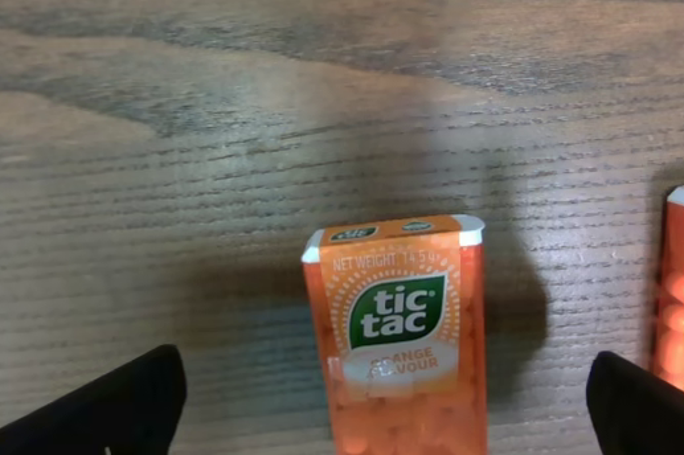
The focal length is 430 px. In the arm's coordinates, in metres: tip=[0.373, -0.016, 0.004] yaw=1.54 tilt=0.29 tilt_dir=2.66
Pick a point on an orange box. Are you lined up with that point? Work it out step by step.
Orange box: at (400, 308)
Going straight down, the gripper lands at: (378, 376)
Offset right in the image ≈ 0.005 m
Offset up in the image ≈ 0.016 m
Image right, in the arm's axes = (cos(yaw), sin(yaw)) = (cos(1.54), sin(1.54)) = (0.031, 1.000)
Image up, in the arm's axes = (-sin(yaw), cos(yaw)) = (-1.000, 0.031)
Move = offset right · image right + offset up · image up = 0.005 · (0.031, 1.000) + 0.016 · (-1.000, 0.031) = (-0.016, 0.005) m
Goal = tip + move = (0.373, -0.016) + (-0.016, 0.005) = (0.357, -0.011) m
Length of the move = √((-0.016)² + 0.005²) = 0.017 m
Lined up (within 0.02 m)? 0.017 < 0.02, so yes
